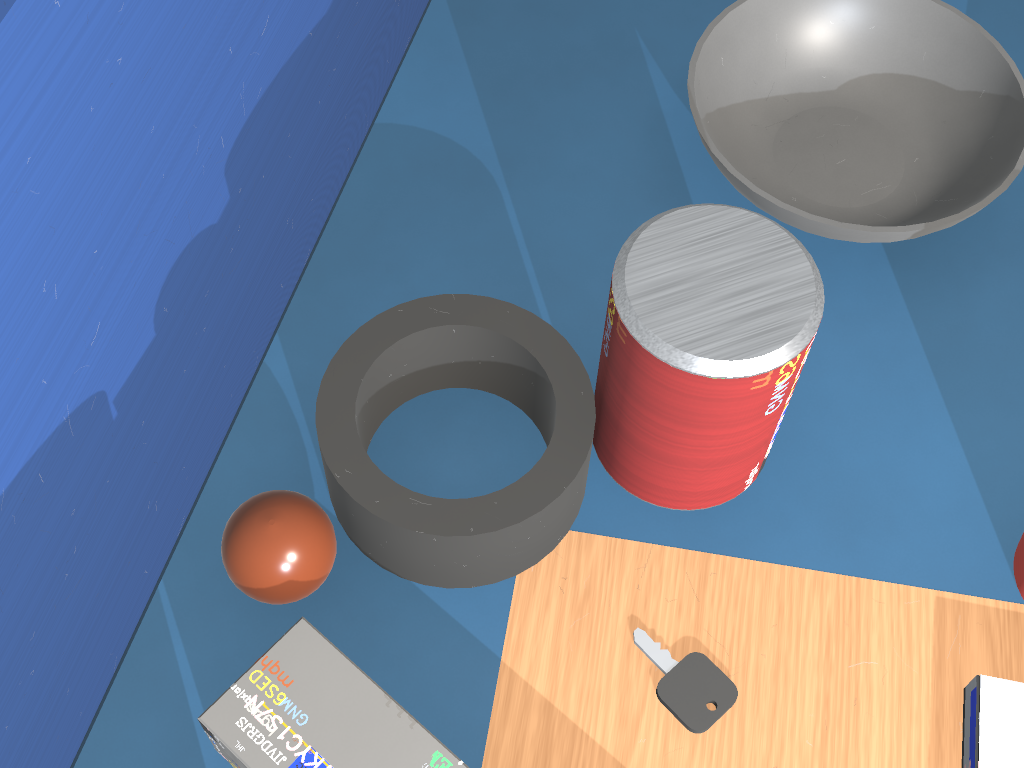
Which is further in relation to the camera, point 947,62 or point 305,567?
point 947,62

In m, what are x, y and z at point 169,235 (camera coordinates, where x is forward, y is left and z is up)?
(0.610, 0.156, 0.068)

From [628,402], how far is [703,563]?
0.082 m

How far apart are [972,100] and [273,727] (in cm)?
42.4

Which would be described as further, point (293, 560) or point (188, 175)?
point (188, 175)

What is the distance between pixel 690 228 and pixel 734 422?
70 millimetres

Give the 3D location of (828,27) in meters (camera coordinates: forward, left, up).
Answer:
(0.647, -0.153, 0.173)

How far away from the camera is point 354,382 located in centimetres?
50.9

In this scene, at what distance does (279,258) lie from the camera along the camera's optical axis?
0.769 m

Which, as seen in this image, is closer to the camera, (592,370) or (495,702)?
(495,702)

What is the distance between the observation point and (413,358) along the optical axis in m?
0.536

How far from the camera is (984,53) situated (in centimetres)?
61.9

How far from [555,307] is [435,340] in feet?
0.252

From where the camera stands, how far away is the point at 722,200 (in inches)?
24.44

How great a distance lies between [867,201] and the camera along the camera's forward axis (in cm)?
61.7

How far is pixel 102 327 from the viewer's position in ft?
1.859

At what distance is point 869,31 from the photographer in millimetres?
646
